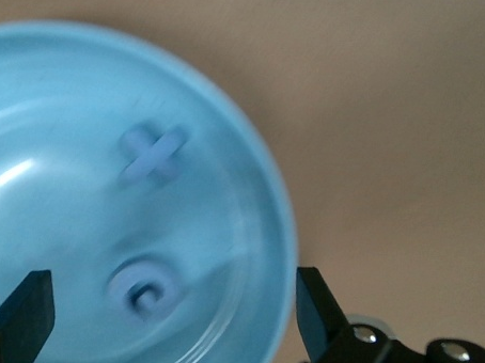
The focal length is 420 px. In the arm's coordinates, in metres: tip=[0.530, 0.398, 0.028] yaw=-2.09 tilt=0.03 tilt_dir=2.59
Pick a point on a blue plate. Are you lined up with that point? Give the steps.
Blue plate: pixel (63, 147)
Going straight down, the gripper lands at: (178, 245)
Offset right in the image ≈ -0.050 m
Offset up in the image ≈ 0.047 m
Image right, in the arm's axes = (cos(yaw), sin(yaw)) = (cos(-2.09), sin(-2.09)) = (-0.496, -0.868)
Image up, in the arm's axes = (-sin(yaw), cos(yaw)) = (0.868, -0.496)
Move = offset right × image right + offset up × image up = -0.050 × (-0.496, -0.868) + 0.047 × (0.868, -0.496) = (0.066, 0.020) m
Goal = tip + move = (0.530, 0.398) + (0.066, 0.020) = (0.596, 0.418) m
Distance to move = √(0.066² + 0.020²) = 0.069 m
Lined up (within 0.02 m)? 0.069 ≥ 0.02, so no
